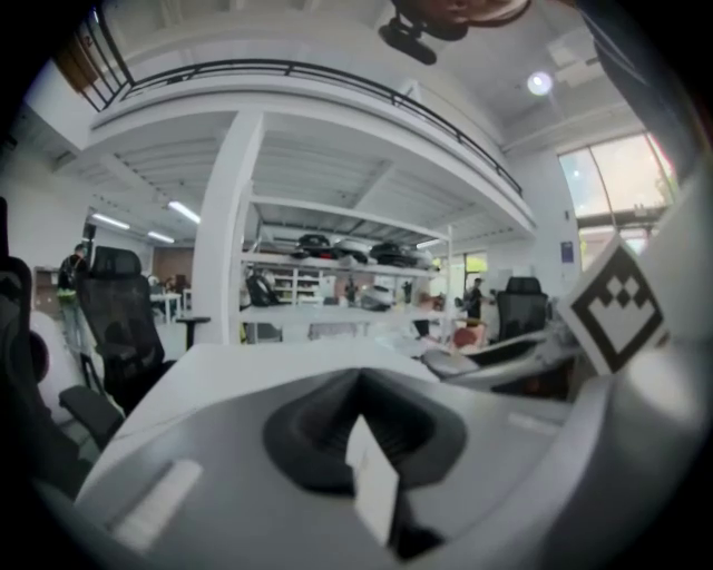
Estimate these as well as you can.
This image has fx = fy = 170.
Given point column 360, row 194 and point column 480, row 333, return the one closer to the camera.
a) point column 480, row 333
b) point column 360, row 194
a
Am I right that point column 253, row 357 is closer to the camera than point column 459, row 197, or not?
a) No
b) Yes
b
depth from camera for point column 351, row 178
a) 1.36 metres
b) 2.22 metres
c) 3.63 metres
b
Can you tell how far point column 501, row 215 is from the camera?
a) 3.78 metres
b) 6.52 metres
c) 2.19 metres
c
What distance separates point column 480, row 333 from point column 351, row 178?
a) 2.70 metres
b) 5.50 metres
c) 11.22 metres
a
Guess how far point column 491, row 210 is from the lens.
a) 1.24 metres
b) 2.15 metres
b
